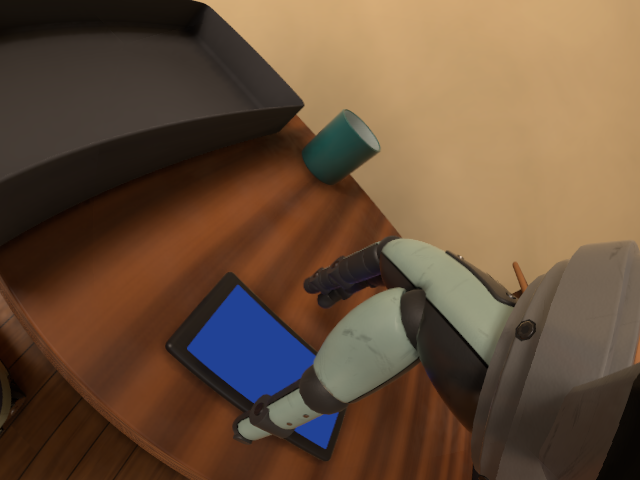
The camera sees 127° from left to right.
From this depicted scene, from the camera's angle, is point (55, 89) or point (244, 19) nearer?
point (55, 89)

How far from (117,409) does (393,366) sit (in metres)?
0.126

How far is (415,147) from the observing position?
60.1 cm

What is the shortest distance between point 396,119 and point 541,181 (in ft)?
1.231

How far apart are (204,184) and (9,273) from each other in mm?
154

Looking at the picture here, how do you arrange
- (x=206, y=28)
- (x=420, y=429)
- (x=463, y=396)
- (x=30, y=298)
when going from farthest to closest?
(x=206, y=28), (x=420, y=429), (x=30, y=298), (x=463, y=396)

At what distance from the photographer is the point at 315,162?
0.324m

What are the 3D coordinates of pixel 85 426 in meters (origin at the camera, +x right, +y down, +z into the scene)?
(-0.679, 0.540, 0.515)

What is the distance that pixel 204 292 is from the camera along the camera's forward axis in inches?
6.56

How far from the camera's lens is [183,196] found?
0.620ft

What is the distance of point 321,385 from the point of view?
3.21 inches

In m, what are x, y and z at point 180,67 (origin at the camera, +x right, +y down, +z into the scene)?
(-0.152, -0.188, 0.251)

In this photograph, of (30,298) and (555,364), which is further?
(30,298)

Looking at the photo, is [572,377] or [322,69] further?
[322,69]

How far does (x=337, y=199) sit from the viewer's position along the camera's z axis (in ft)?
1.152

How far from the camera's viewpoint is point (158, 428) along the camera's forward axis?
105 mm

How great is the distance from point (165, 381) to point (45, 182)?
0.113 meters

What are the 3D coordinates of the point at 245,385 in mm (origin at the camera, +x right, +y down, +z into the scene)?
(-42, 81, 144)

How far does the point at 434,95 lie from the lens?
20.81 inches

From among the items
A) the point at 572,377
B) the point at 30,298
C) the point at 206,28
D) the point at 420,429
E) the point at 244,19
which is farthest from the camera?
the point at 244,19

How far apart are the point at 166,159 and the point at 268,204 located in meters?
0.102

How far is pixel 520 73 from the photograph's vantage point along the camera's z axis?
43.4 centimetres

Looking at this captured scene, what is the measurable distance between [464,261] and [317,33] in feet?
2.128
